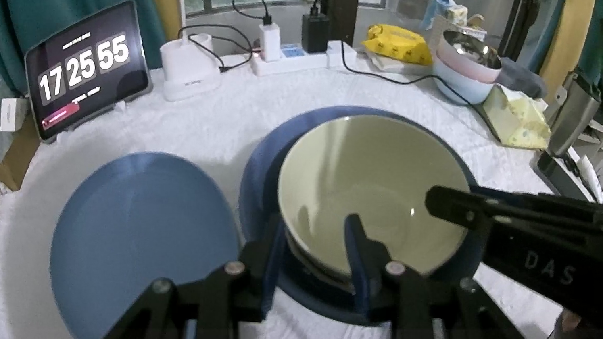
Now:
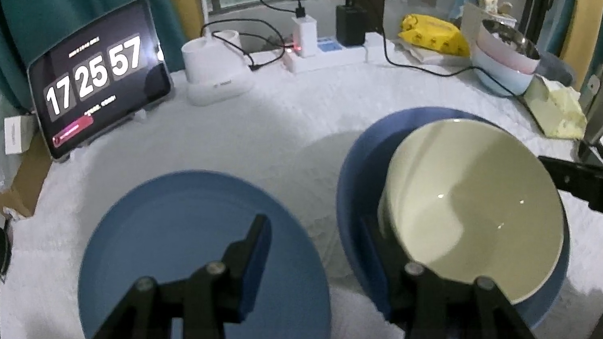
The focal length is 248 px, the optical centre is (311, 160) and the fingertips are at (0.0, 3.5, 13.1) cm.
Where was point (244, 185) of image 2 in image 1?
[189, 166]
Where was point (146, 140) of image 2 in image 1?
[123, 127]
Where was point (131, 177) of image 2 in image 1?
[106, 159]
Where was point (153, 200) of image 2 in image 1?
[120, 177]
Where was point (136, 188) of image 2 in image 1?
[103, 166]
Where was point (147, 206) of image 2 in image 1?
[115, 181]
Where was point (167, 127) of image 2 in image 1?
[142, 118]
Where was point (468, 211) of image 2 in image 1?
[385, 202]
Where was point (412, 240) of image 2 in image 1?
[320, 223]
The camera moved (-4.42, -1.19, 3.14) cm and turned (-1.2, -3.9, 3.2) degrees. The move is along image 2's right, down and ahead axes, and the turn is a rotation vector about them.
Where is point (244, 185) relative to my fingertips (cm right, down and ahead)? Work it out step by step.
In image 1: (189, 166)
Lens distortion: too large to triangulate
Depth ≈ 17.5 cm
Right of the camera ≈ -4.9 cm
Down from the camera ≈ 1.8 cm
Offset = (right, down, depth) - fingertips = (-4.9, 1.8, 17.5) - (0.0, 3.5, 13.1) = (-4.9, -1.7, 4.4) cm
Would the fingertips close on that exact spot? no
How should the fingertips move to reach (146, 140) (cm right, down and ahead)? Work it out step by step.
In image 1: (123, 127)
Lens distortion: too large to triangulate
Depth ≈ 27.4 cm
Right of the camera ≈ -21.9 cm
Down from the camera ≈ -2.7 cm
Offset = (right, down, depth) - fingertips = (-21.9, -2.7, 27.4) - (0.0, 3.5, 13.1) = (-21.9, -6.2, 14.3) cm
Would the fingertips close on that exact spot? no
